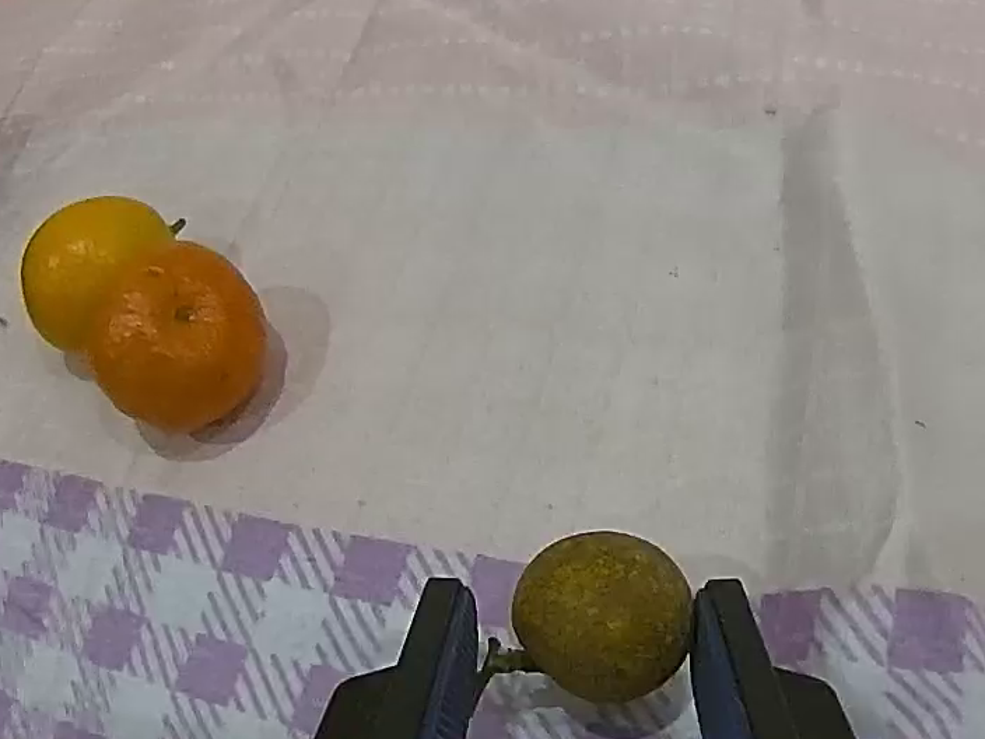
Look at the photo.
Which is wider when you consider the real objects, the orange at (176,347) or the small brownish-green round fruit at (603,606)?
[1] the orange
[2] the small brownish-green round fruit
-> 1
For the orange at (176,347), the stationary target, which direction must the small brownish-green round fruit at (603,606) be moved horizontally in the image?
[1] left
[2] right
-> 1
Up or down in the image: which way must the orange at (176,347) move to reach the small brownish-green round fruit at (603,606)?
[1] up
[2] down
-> 2
